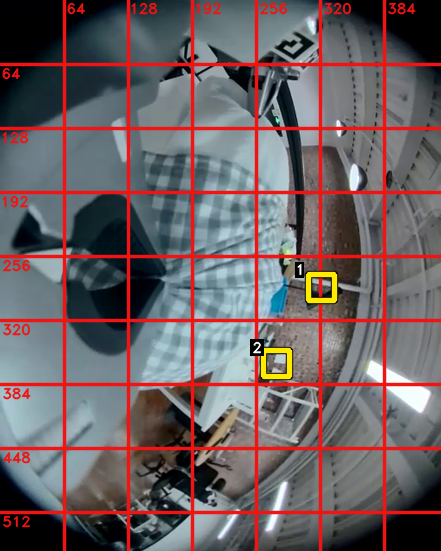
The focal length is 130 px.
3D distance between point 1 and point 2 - 185 centimetres
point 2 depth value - 234 centimetres
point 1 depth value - 238 centimetres
